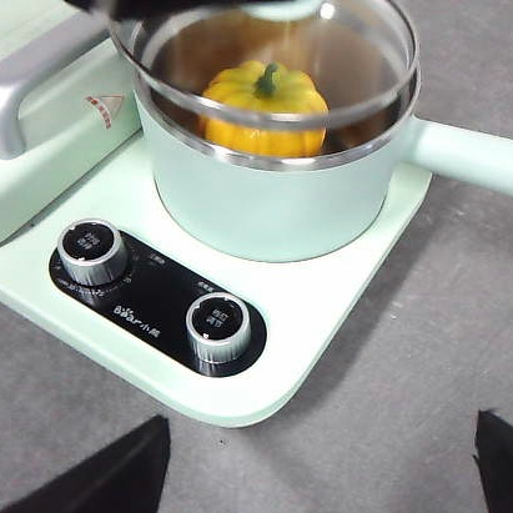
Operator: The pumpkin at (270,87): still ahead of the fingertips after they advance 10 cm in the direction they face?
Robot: yes
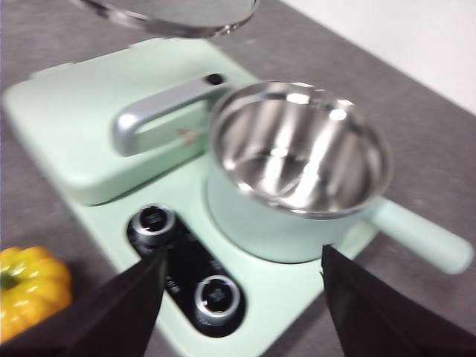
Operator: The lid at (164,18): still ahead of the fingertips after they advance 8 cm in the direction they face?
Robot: yes
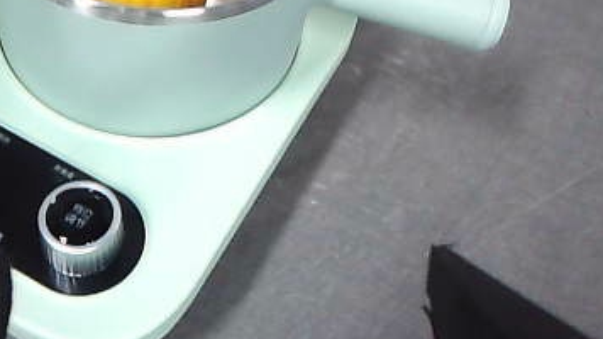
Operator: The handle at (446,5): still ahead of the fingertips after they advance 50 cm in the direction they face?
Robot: no
